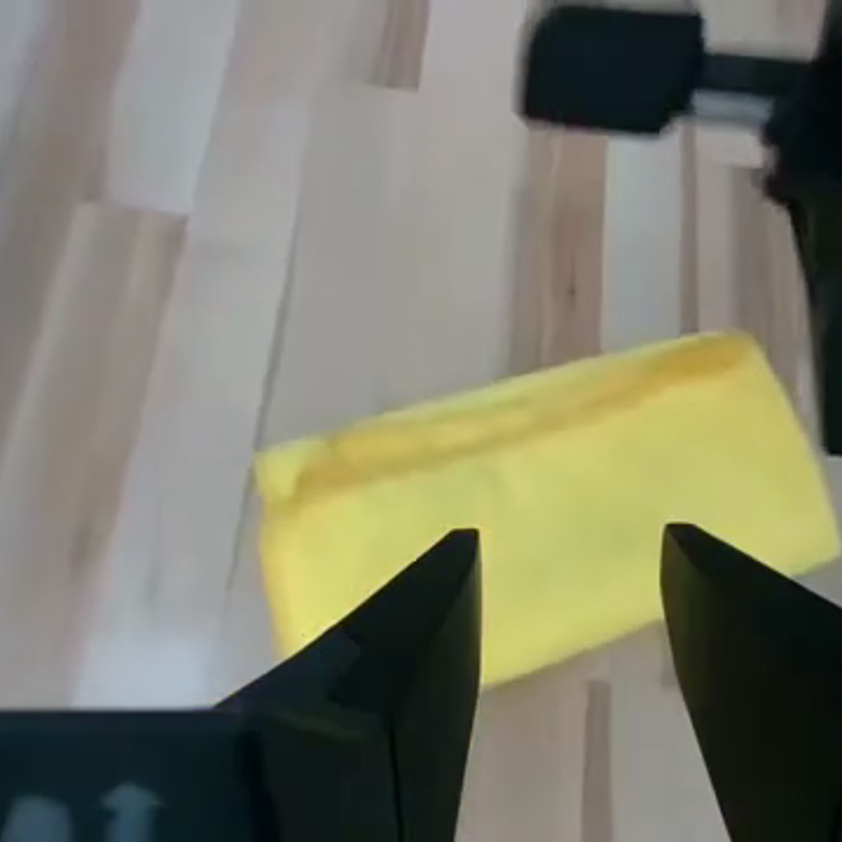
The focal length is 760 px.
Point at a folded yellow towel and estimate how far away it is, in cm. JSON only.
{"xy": [550, 497], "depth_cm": 27.6}
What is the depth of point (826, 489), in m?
0.317
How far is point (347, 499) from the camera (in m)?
0.266
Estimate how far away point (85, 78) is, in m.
0.331
